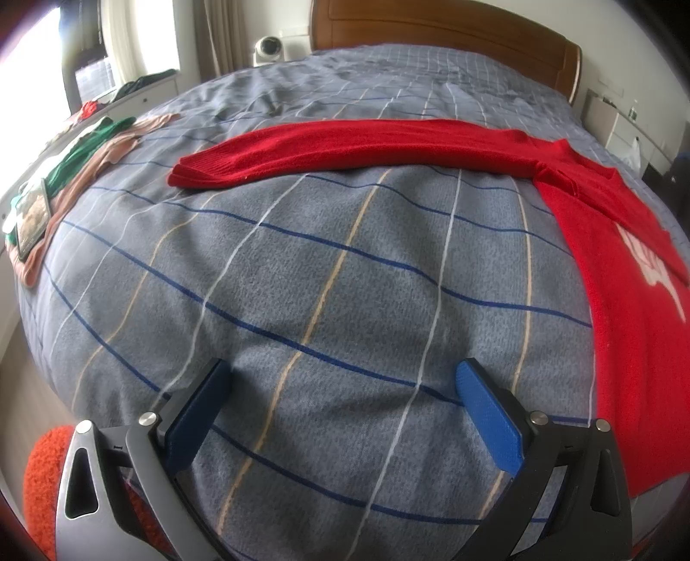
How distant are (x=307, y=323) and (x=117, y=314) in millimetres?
99

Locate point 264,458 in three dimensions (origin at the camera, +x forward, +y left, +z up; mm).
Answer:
(74, 27, -59)

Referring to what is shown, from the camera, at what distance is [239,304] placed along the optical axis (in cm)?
10.1

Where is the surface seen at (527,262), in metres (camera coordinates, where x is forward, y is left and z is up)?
(0.115, -0.097, 0.012)

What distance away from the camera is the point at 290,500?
0.07 metres

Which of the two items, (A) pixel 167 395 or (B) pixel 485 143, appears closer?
(A) pixel 167 395

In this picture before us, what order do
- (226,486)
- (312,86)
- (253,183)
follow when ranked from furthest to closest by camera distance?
(312,86)
(253,183)
(226,486)

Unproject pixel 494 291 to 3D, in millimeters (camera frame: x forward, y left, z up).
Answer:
(106, -69, -3)

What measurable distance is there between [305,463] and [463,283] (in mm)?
95

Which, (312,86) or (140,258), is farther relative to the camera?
(312,86)

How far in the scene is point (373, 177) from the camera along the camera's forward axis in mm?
157

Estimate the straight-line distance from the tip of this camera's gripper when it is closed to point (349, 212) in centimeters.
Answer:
7.2

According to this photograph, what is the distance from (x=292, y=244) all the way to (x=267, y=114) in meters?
0.26

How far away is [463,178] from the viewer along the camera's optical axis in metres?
0.16

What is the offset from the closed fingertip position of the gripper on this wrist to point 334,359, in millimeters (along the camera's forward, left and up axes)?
(-41, 3, 9)

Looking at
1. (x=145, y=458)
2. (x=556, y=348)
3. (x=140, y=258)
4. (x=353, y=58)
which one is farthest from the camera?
(x=353, y=58)

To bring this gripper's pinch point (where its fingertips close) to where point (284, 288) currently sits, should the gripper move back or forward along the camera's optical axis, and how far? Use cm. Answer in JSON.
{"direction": "back", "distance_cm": 2.6}

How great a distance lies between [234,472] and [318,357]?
0.174ft

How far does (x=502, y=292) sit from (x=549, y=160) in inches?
10.04

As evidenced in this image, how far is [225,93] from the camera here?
14.26 inches

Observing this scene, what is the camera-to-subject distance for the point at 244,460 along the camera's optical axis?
0.07m

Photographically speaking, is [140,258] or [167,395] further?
[140,258]

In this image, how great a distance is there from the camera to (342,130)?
19.4cm

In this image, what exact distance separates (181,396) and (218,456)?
27 millimetres

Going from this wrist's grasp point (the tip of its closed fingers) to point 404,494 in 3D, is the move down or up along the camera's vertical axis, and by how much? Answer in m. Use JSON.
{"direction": "down", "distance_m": 0.035}

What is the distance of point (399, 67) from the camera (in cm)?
74.8

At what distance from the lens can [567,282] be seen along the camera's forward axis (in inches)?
4.19
